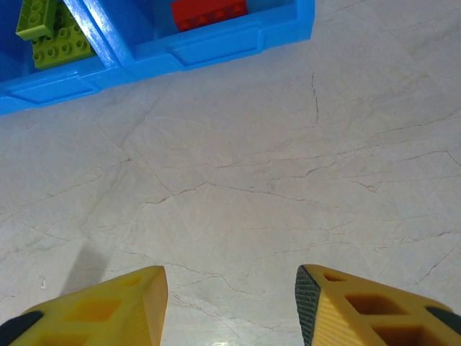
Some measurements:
Someone told to hand over the left one of the red lego at pixel (191,14) and the green lego at pixel (36,21), as seen in this photo, gives the red lego at pixel (191,14). Was that wrong?
Yes
Suppose a grasp at the current spot misses the green lego at pixel (36,21). Seen from the camera, which side of the green lego at pixel (36,21) did the empty grasp land on, left or right?
Right
Suppose someone pokes the blue tray at pixel (138,43) so it slides left in the picture; does it go toward the centre or away from the centre of the frame?
Away from the centre
